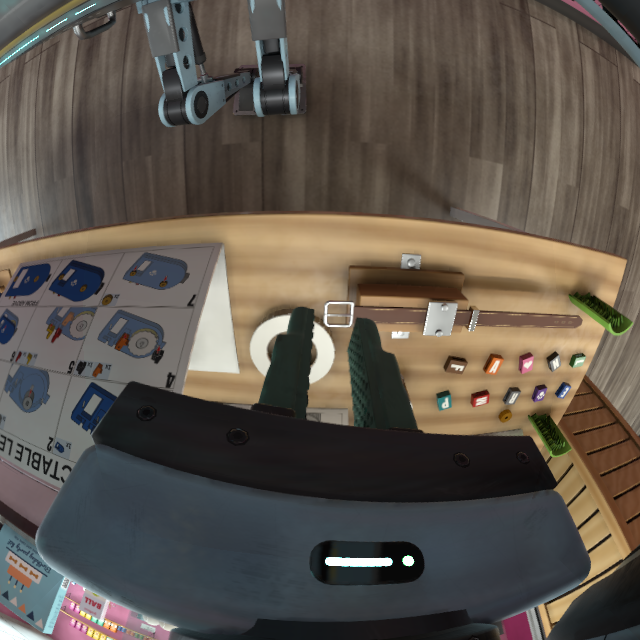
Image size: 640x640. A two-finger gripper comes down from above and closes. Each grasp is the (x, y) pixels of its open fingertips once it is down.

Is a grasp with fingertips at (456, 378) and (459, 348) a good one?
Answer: Yes

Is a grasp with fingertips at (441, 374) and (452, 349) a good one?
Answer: Yes

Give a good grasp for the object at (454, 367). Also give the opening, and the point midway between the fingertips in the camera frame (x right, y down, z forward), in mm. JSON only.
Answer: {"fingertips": [[449, 375], [461, 351]], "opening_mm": 44, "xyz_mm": [200, 64, 413]}

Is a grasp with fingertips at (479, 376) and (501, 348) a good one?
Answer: Yes

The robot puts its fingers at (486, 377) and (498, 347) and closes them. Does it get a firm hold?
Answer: Yes

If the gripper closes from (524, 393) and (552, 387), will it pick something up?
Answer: Yes

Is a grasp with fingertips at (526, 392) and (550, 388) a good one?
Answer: Yes

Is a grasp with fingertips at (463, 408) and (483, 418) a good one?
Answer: No

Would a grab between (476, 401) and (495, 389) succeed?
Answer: No

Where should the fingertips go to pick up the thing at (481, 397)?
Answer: [[463, 400], [493, 395]]

